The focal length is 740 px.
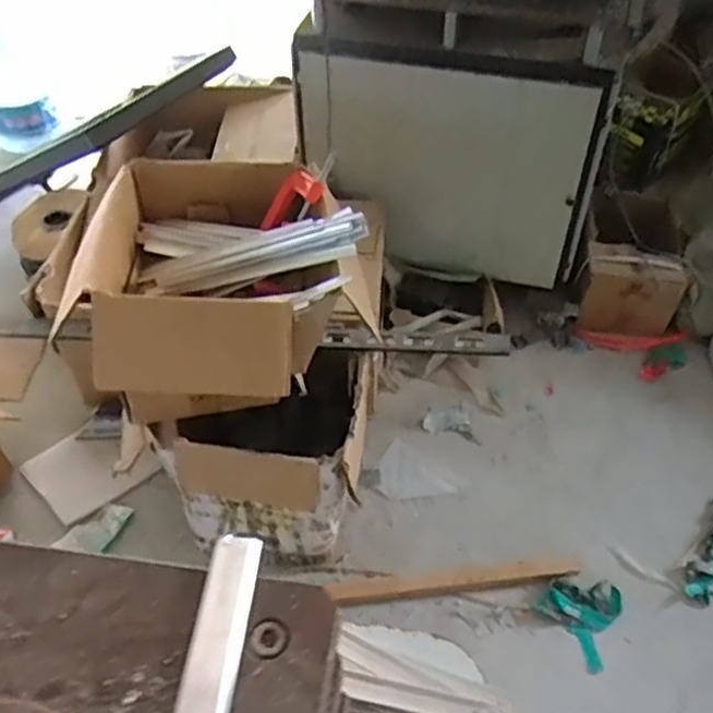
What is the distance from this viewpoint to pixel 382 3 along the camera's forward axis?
156.3 cm

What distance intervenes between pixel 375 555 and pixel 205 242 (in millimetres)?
783

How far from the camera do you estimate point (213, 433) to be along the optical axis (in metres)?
1.55

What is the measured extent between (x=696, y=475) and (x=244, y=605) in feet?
5.27

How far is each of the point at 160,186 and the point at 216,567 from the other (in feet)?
3.78

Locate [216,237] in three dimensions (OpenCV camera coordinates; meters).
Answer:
(-0.266, -0.227, 1.400)

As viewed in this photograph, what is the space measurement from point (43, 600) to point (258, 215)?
3.724 ft

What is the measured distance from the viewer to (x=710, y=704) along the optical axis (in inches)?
53.84

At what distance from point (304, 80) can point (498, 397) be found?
923 mm

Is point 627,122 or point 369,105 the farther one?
point 627,122

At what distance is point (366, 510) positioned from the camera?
5.602 feet

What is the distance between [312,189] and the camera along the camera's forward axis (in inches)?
50.92

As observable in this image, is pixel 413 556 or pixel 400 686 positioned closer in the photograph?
pixel 400 686

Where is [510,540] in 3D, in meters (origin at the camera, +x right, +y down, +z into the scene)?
(0.349, 0.415, 1.663)

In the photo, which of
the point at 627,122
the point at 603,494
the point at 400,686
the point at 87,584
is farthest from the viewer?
the point at 627,122

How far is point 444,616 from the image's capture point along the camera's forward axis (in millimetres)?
1512

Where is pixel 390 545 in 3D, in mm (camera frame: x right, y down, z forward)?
(78, 429, 1671)

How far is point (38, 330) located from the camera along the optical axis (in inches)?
65.56

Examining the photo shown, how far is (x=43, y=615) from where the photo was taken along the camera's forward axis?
315mm

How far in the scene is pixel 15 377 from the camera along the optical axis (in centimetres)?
201.9

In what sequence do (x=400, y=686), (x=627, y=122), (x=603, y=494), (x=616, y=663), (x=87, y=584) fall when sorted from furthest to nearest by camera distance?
1. (x=627, y=122)
2. (x=603, y=494)
3. (x=616, y=663)
4. (x=400, y=686)
5. (x=87, y=584)

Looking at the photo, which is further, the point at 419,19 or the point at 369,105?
the point at 369,105

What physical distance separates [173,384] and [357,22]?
0.97 metres
